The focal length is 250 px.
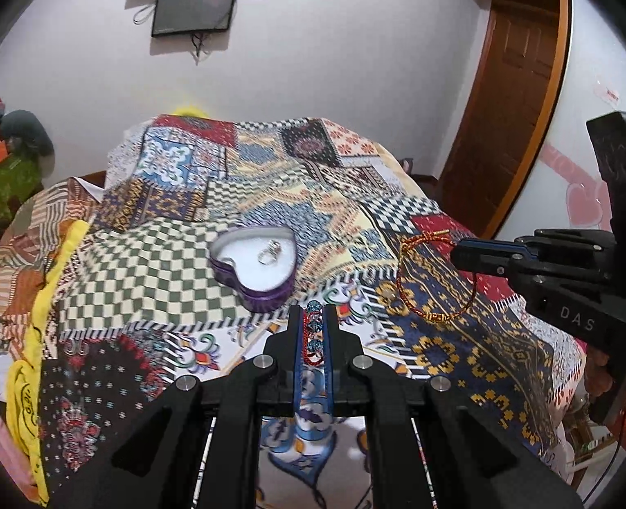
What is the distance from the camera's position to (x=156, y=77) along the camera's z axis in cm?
84.5

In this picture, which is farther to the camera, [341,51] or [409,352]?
[341,51]

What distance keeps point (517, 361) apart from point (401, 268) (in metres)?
0.165

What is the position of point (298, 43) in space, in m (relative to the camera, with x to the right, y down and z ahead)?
(-0.082, -1.140, 1.002)

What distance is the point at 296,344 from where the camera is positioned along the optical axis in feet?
0.296

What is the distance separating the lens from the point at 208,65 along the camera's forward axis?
3.048 ft

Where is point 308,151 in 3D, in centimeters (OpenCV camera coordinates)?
(-1.3, -29.4, 67.9)

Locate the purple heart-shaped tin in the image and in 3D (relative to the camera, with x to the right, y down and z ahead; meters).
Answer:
(255, 262), at (-0.061, 0.009, 0.262)

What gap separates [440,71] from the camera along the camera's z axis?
1.347 m

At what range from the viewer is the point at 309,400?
15.0 cm

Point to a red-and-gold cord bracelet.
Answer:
[433,281]

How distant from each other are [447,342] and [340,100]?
1553mm

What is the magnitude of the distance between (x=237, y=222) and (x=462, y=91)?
225.5 centimetres

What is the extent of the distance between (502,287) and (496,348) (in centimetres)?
14.6

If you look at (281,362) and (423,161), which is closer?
(281,362)

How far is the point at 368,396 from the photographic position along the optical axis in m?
0.068

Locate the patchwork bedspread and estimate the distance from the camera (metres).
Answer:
(150, 272), 0.240 metres

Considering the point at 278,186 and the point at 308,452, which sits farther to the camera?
the point at 278,186

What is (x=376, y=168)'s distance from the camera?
651 mm

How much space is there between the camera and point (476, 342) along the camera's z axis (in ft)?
0.586

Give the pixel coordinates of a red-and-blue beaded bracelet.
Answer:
[313,334]
